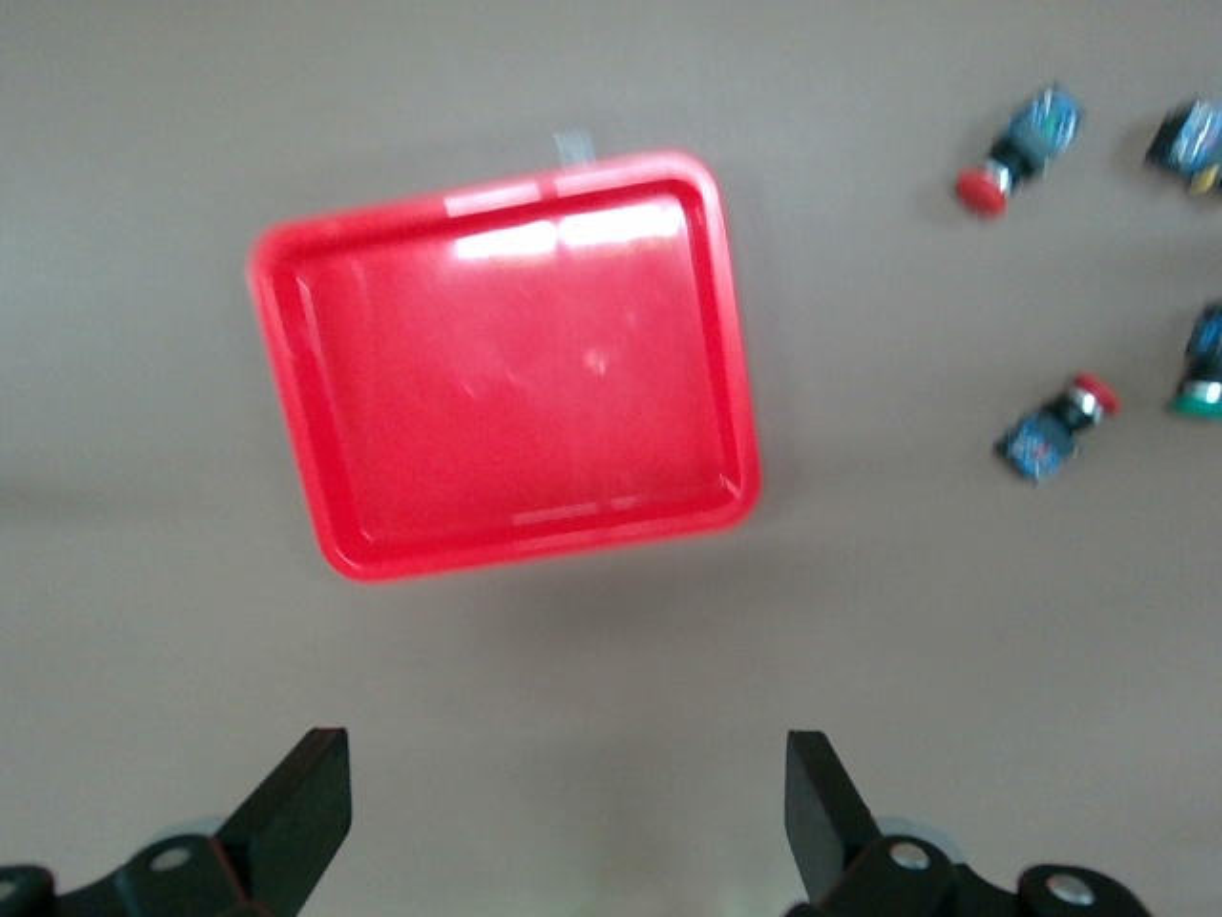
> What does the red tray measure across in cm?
~33.4 cm
